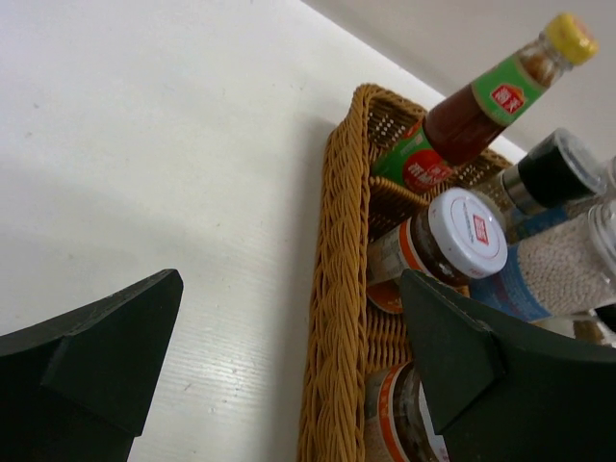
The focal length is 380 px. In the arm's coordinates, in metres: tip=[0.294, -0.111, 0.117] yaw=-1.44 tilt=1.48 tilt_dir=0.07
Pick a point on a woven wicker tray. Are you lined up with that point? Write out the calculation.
Woven wicker tray: pixel (356, 341)
Where the gripper would land if lowered straight down: (204, 347)
Error right in the picture ≈ 0.066 m
Error up in the picture ≈ -0.004 m
Picture right, in the arm's axes = (cos(yaw), sin(yaw)) = (cos(-1.44), sin(-1.44)) = (0.130, -0.991)
Picture up, in the arm's axes = (-sin(yaw), cos(yaw)) = (0.991, 0.130)
Move = error right × picture right + error up × picture up = 0.066 × (0.130, -0.991) + (-0.004) × (0.991, 0.130) = (0.005, -0.066) m
New position = tip + move = (0.294, -0.111) + (0.005, -0.066) = (0.299, -0.177) m
Length of the move = √(0.005² + (-0.066)²) = 0.066 m
Lined up (within 0.02 m)? 0.066 ≥ 0.02, so no
